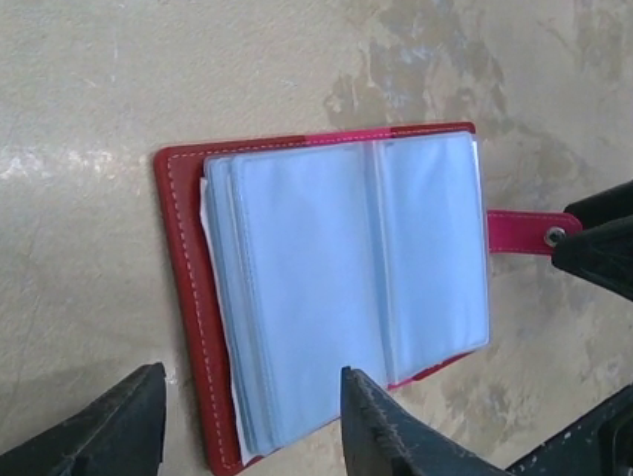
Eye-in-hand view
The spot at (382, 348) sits 22 cm from the camera.
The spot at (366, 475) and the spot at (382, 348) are 12 cm apart.
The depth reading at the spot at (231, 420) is 17 cm.
